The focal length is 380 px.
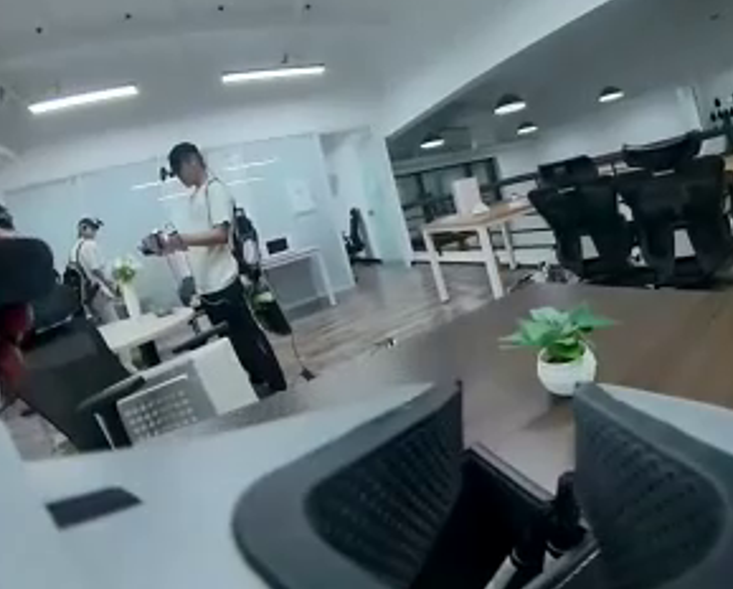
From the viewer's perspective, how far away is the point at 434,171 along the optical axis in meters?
5.282

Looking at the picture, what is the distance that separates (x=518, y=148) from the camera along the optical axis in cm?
551.7

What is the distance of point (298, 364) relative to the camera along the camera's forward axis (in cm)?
339.9

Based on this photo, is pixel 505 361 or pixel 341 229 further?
pixel 341 229

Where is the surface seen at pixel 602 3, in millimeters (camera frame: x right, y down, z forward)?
(1619, -2150, 1913)

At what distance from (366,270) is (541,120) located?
372.4 cm

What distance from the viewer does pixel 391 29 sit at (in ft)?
16.183

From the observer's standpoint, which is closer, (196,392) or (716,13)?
(196,392)

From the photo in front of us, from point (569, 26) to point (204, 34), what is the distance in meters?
4.441

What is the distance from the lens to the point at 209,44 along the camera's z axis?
4670mm

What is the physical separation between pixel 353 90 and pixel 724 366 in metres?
6.311

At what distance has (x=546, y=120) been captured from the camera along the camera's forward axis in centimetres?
452.3

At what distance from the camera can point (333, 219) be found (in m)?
5.934

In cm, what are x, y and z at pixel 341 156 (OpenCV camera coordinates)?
(-48.3, -215.8, 604.8)

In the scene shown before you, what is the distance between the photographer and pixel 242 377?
143.3 centimetres

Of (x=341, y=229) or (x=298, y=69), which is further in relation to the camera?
(x=341, y=229)

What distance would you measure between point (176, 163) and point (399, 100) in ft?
13.068
